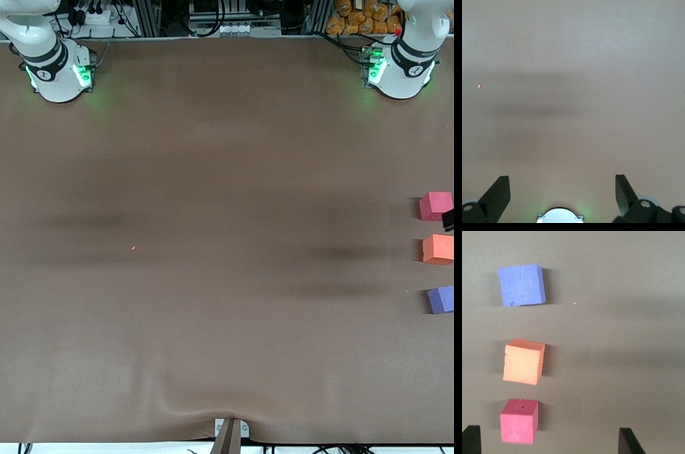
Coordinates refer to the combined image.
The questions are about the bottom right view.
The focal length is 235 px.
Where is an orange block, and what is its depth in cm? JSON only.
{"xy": [525, 362], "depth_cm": 39.3}
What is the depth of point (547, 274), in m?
0.409
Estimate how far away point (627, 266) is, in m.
0.400
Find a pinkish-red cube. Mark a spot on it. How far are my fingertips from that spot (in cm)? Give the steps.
Where the fingertips would meet: pixel (550, 440), depth ~ 16.4 cm
Pinkish-red cube: pixel (519, 420), depth ~ 42.4 cm
Forward = object depth - fingertip depth = 42.4 - 16.4 = 26.0 cm
Right of the fingertips ~ -7.2 cm
Down from the fingertips ~ 6.2 cm
Straight-line distance = sqrt(forward**2 + right**2 + down**2) = sqrt(26.0**2 + (-7.2)**2 + 6.2**2) = 27.7 cm
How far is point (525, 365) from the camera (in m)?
0.395
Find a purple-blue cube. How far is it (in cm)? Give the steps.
Location: (522, 285)
Opposite edges: (519, 265), (524, 305)
Apparent size = sqrt((524 - 519)**2 + (305 - 265)**2) = 40 px
Real size ~ 6.0 cm
Distance = focal length * real size / apparent size = 235 * 6.0 / 40 = 35.2 cm
